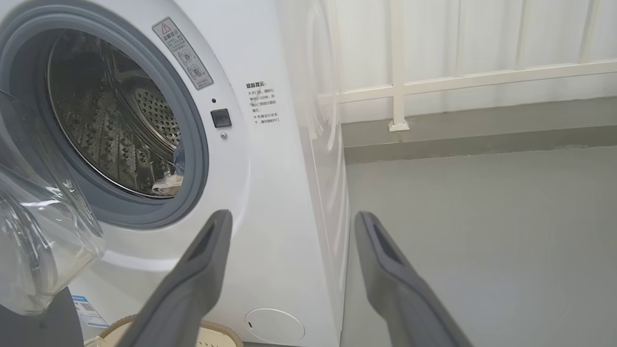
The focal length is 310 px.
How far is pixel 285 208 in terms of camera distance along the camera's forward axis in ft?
1.32

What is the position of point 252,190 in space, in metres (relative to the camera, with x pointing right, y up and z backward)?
(-0.074, -0.022, -0.399)

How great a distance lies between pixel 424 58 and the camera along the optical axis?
1.19m

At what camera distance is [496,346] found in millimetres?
531

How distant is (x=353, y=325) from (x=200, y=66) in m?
0.54

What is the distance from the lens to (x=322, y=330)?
0.52 m

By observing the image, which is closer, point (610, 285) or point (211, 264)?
point (211, 264)

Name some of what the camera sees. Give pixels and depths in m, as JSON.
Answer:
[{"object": "white railing", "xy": [512, 75], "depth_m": 1.136}]

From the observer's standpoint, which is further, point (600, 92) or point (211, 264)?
point (600, 92)

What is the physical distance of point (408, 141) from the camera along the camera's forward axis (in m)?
1.17

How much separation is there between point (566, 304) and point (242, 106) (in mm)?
686

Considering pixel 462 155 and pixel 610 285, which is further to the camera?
pixel 462 155

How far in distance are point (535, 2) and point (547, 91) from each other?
33.5 centimetres

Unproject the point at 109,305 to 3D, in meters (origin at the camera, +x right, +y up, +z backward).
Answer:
(-0.414, -0.275, -0.590)

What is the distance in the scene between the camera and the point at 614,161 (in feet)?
3.18

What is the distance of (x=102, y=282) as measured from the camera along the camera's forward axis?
55.2 cm

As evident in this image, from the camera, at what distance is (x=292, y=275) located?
0.46 metres

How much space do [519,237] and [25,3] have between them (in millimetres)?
1001
